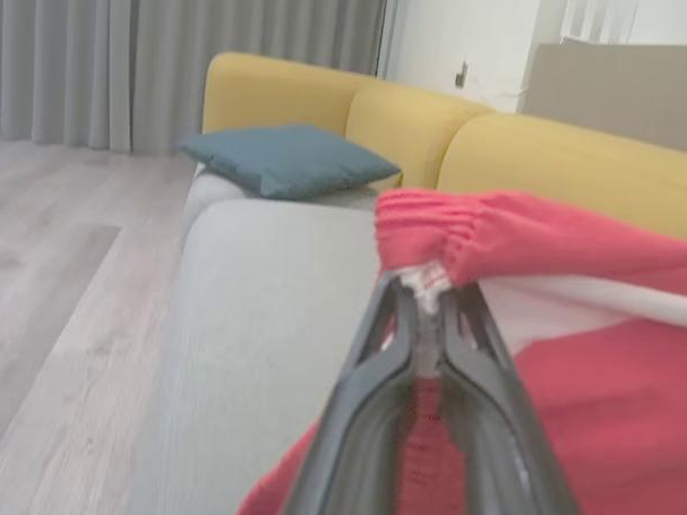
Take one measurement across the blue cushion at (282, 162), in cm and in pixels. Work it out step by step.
True size ≈ 54.2 cm
Edges: (200, 162), (389, 162)
Apparent size = 389 - 200 = 189 px
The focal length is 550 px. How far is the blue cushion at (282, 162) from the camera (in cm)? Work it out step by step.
Distance = focal length · true size / apparent size = 550 · 54.2 / 189 = 157.7 cm
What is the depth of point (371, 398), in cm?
7.3
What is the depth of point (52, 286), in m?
1.493
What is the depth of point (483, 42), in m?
2.077
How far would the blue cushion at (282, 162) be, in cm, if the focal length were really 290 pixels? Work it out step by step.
Distance = focal length · true size / apparent size = 290 · 54.2 / 189 = 83.2 cm
